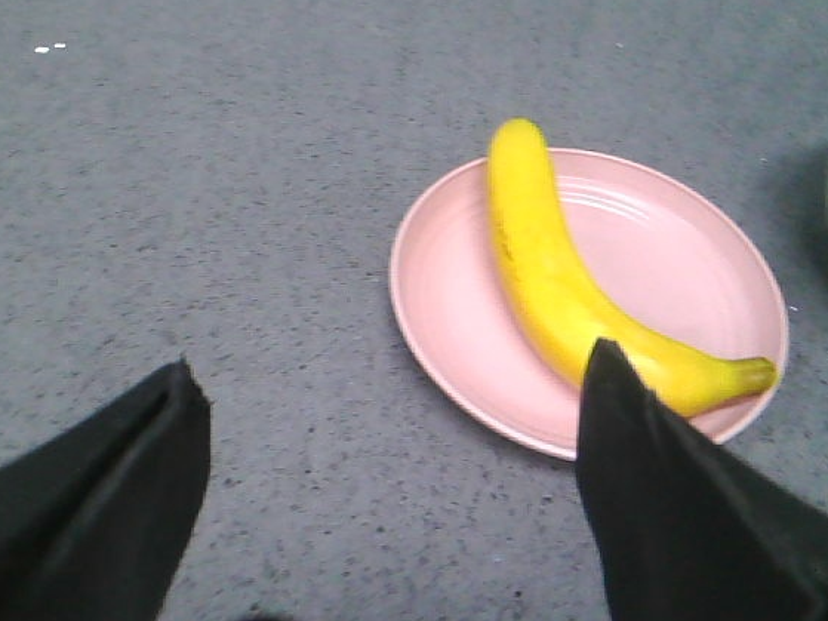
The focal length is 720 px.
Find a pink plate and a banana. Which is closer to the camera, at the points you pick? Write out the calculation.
Pink plate: pixel (656, 245), depth ~ 40.8 cm
Banana: pixel (562, 309), depth ~ 33.0 cm
Comparison: 33.0 < 40.8
Answer: banana
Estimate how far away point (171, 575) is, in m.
0.105
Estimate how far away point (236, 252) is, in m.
0.390
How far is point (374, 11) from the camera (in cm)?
55.7
